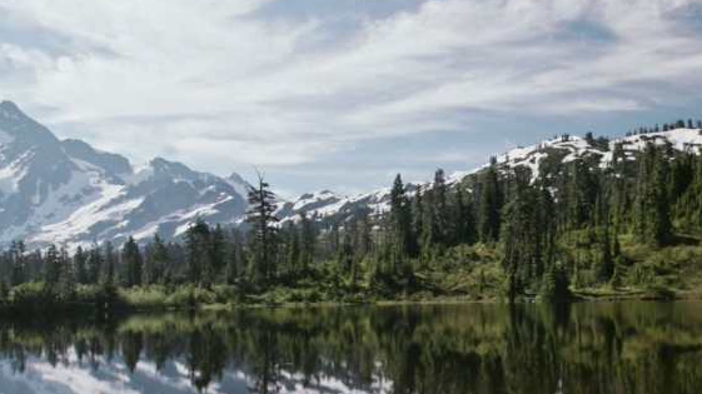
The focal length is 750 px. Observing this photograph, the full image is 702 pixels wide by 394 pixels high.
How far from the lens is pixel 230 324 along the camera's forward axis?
248 ft

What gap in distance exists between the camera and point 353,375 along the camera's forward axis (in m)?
30.3

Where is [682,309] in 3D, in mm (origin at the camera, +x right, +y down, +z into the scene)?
(33024, 11154, 69731)

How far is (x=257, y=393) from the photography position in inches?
1053

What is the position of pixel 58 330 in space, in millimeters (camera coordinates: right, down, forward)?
(-26631, 12870, 74563)

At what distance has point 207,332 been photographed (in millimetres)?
63664

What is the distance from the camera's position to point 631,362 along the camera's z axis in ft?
90.3

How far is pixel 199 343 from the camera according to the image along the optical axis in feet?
167

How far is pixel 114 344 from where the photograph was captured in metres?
53.4

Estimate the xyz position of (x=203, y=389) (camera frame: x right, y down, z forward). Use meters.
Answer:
(-5.24, 7.15, 28.17)

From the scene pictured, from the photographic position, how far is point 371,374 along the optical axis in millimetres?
30133

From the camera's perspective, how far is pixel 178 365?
36819mm
